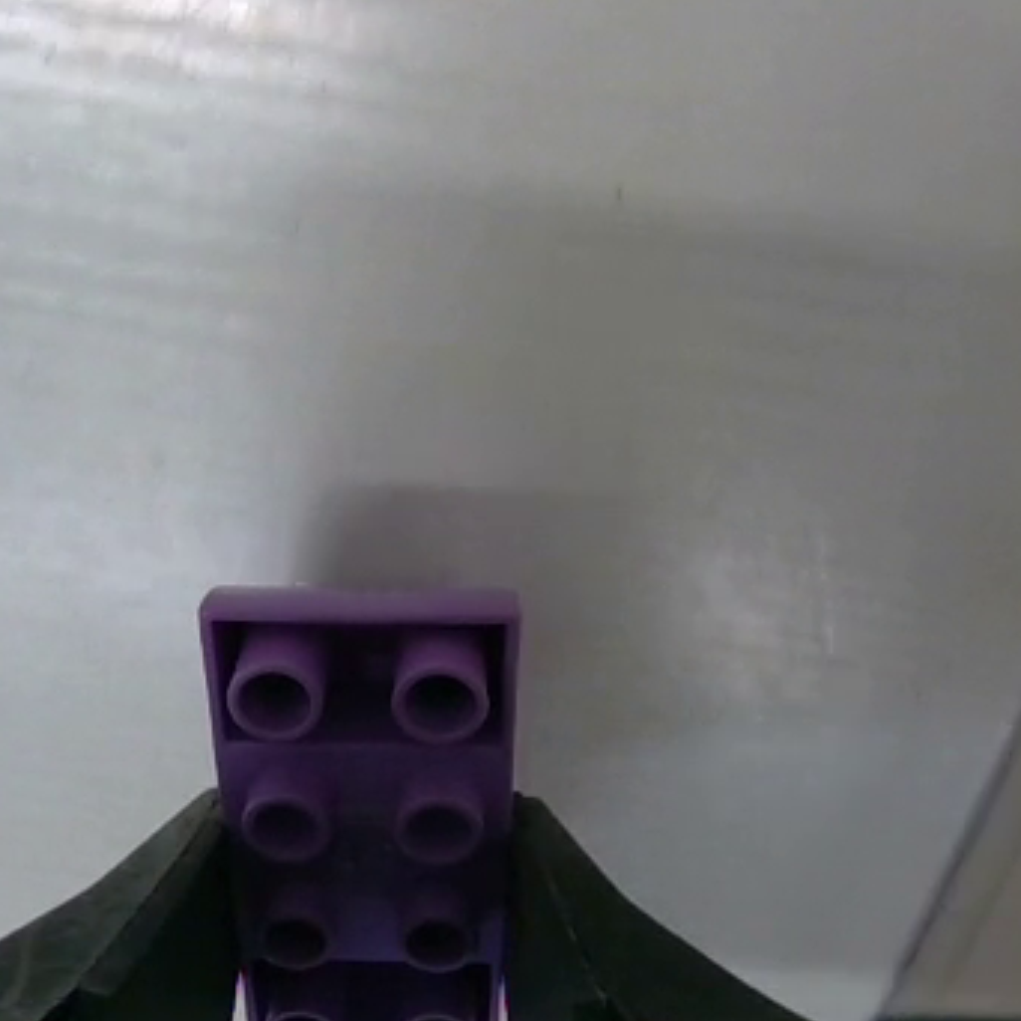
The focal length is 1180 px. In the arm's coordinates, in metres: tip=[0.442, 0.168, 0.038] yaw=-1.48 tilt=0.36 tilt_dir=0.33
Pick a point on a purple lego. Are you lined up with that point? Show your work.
Purple lego: pixel (365, 801)
Where the gripper would land: (371, 819)
Gap right in the image ≈ 0.002 m
Gap up in the image ≈ 0.015 m
Image right, in the arm's axes = (cos(yaw), sin(yaw)) = (cos(-1.48), sin(-1.48)) = (0.091, -0.996)
Image up, in the arm's axes = (-sin(yaw), cos(yaw)) = (0.996, 0.091)
Move = gap right × image right + gap up × image up = 0.002 × (0.091, -0.996) + 0.015 × (0.996, 0.091) = (0.015, -0.001) m
Goal = tip + move = (0.442, 0.168) + (0.015, -0.001) = (0.457, 0.167) m
Length of the move = √(0.015² + (-0.001)²) = 0.015 m
Lined up (within 0.02 m)? 0.015 < 0.02, so yes
